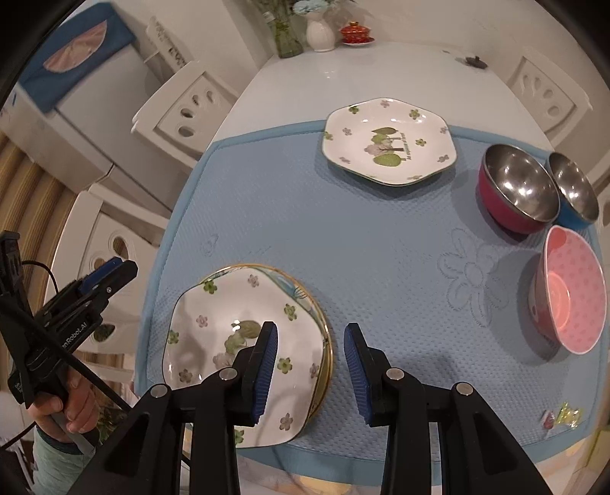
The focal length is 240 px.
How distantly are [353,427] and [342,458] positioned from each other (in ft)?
0.12

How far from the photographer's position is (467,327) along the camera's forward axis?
18.1 centimetres

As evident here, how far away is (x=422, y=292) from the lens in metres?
0.21

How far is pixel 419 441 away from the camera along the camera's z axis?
0.142 feet

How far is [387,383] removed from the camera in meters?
0.07

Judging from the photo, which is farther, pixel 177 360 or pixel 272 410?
pixel 177 360

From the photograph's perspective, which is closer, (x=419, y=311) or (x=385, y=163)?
(x=419, y=311)

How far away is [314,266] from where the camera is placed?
24.5 centimetres

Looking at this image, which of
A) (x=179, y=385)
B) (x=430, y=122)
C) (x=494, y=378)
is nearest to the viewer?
(x=494, y=378)

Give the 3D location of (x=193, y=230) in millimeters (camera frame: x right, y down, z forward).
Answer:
(-165, -58, 314)

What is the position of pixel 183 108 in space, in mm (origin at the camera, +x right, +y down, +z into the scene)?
(-303, -398, 418)

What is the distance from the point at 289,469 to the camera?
0.17 meters

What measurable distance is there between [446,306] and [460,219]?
10.1 centimetres

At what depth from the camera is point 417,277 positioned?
0.695ft

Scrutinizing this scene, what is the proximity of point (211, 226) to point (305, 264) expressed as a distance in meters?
0.15

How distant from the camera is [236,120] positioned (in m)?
0.42

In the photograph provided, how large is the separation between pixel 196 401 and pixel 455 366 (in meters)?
0.21

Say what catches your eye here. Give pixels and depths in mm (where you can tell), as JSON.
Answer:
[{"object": "pink dotted bowl", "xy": [572, 289]}, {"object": "blue mat", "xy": [343, 236], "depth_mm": 247}, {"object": "red steel-lined bowl", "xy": [519, 190]}]
